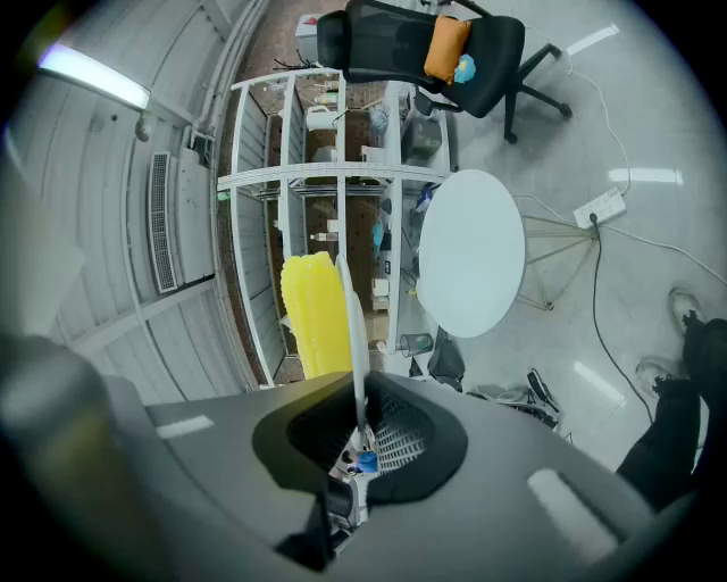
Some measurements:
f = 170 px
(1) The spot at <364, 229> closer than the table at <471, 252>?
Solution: No
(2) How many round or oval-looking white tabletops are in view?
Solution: There is one white tabletop in view.
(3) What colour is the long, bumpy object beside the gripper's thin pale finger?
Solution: The long, bumpy object is yellow.
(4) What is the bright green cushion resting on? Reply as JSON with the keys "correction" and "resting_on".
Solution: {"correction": "The cushion is orange, not bright green.", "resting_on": "a black office chair"}
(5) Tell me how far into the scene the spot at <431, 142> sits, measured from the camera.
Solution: In camera coordinates, the spot at <431, 142> has a depth of 3.6 feet.
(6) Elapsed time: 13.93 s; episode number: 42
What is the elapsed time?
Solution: 13.93 s
